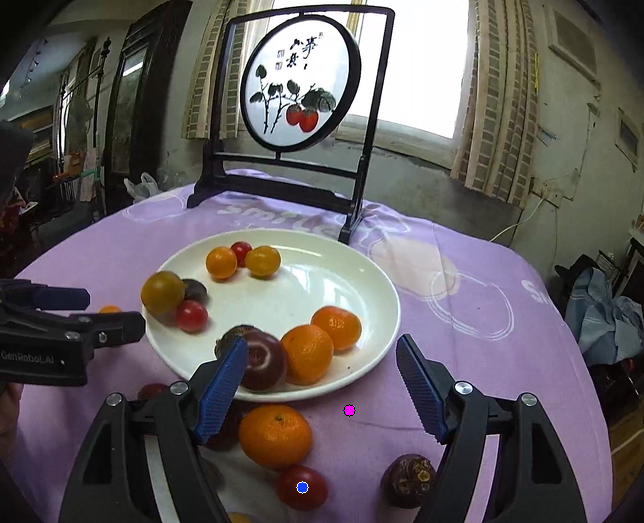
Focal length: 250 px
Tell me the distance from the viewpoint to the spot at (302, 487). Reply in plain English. The estimated depth of the spot at (302, 487) from the camera is 10.0 cm.
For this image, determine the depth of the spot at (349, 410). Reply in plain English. The spot at (349, 410) sits 17.2 cm from the camera.
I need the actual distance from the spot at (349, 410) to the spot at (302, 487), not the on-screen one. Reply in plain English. The actual distance between the spot at (349, 410) and the spot at (302, 487) is close to 8.0 cm.
